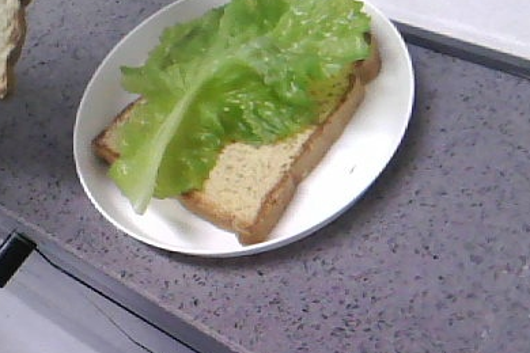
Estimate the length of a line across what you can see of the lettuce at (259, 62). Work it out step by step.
Real size ≈ 14.1 cm
Edge pixels: (119, 152), (358, 0)
Size in the image = √((358 − 119)² + (152 − 0)²) = 283 px
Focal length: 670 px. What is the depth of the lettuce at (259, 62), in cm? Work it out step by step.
Depth = focal length × real size ÷ size in the image = 670 × 14.1 ÷ 283 = 33.4 cm
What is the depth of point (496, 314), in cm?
28.8
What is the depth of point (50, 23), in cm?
46.0
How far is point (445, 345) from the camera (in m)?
0.287
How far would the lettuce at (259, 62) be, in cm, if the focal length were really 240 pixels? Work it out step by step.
Depth = focal length × real size ÷ size in the image = 240 × 14.1 ÷ 283 = 12.0 cm
